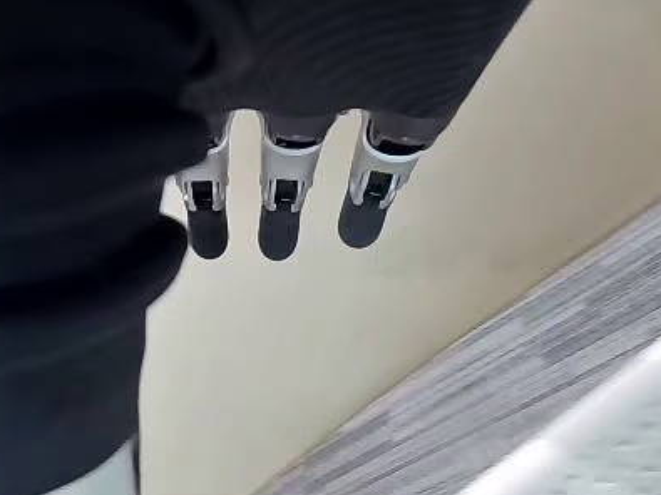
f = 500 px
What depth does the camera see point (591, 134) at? 18.6 cm
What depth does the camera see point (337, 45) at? 7.0 cm
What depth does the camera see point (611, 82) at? 18.0 cm
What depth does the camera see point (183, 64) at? 5.7 cm
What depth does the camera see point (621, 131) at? 18.4 cm
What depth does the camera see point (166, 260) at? 6.3 cm
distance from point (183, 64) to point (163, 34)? 0.5 cm
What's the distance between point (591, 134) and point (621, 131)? 0.9 cm
